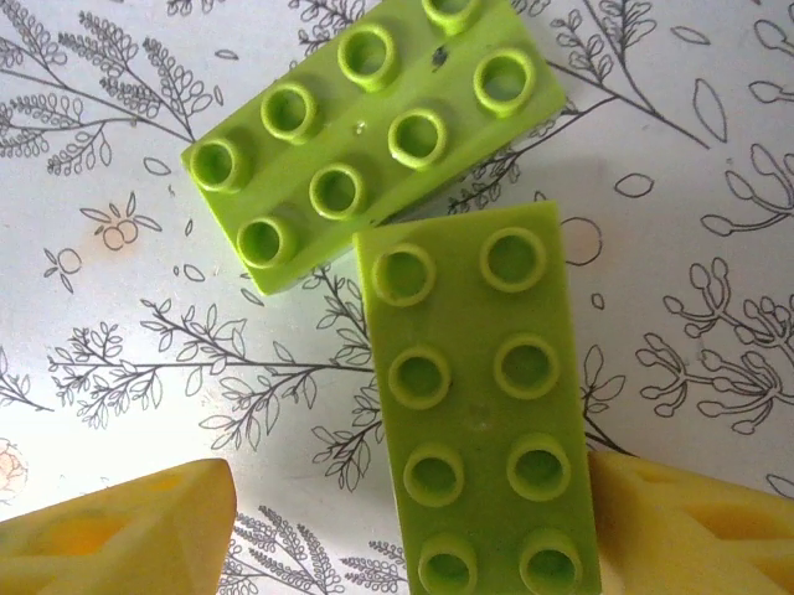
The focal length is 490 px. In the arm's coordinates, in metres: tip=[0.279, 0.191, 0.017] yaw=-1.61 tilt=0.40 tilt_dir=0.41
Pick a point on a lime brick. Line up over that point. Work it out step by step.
Lime brick: pixel (467, 294)
Going straight down, the gripper lands at: (406, 481)
Gap right in the image ≈ 0.013 m
Gap up in the image ≈ 0.038 m
Image right, in the arm's axes = (cos(yaw), sin(yaw)) = (cos(-1.61), sin(-1.61)) = (-0.039, -0.999)
Image up, in the arm's axes = (-sin(yaw), cos(yaw)) = (0.999, -0.039)
Move = gap right × image right + gap up × image up = 0.013 × (-0.039, -0.999) + 0.038 × (0.999, -0.039) = (0.037, -0.014) m
New position = tip + move = (0.279, 0.191) + (0.037, -0.014) = (0.316, 0.177) m
Length of the move = √(0.037² + (-0.014)²) = 0.040 m
Lined up already (within 0.02 m)? 0.040 ≥ 0.02, so no
